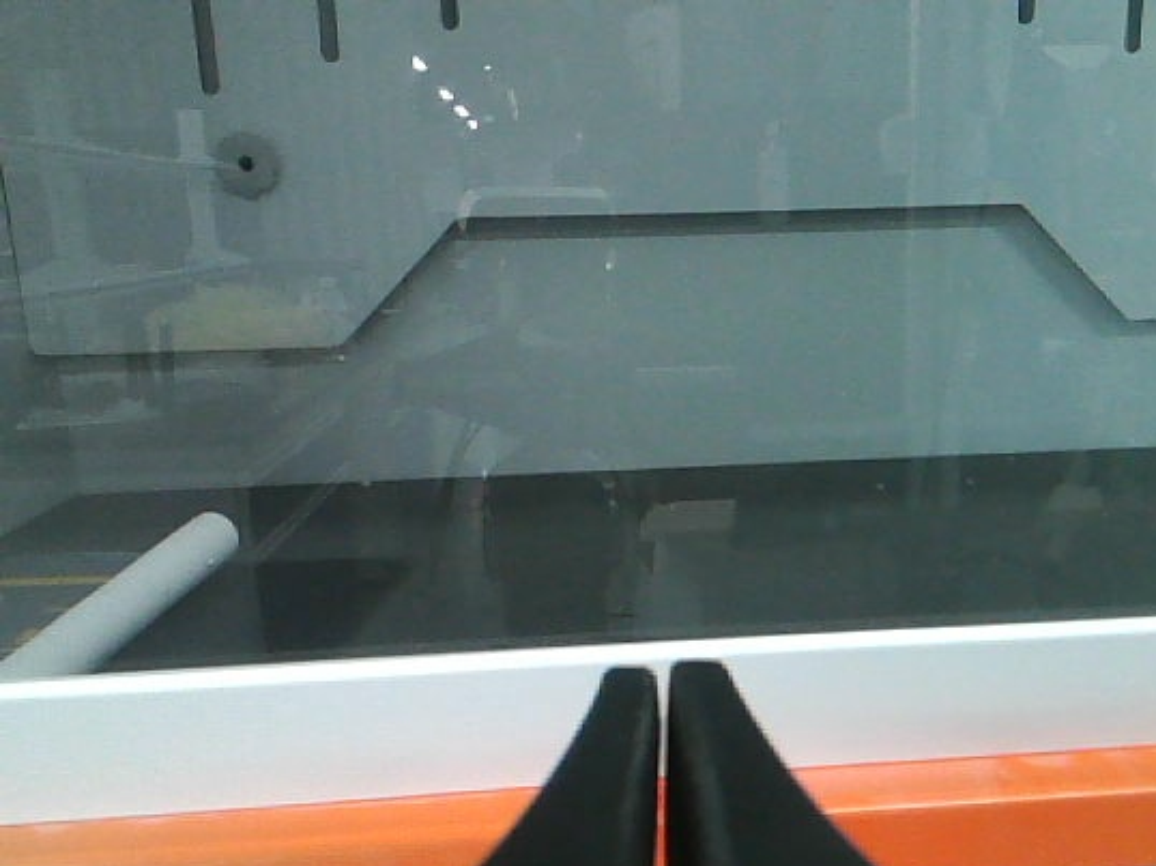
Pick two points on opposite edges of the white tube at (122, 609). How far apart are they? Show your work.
Real size ~ 3.2 cm
Edges: (104, 585), (139, 632)
Size in pixels = sqrt((139 - 104)**2 + (632 - 585)**2) = 59 px
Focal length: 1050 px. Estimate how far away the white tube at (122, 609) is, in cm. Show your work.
Distance from the camera = focal length * real size / size in pixels = 1050 * 3.2 / 59 = 56.9 cm
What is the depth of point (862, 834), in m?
0.265
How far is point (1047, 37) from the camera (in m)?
0.919
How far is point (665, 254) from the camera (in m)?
0.947
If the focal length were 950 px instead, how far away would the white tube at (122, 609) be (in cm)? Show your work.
Distance from the camera = focal length * real size / size in pixels = 950 * 3.2 / 59 = 51.5 cm
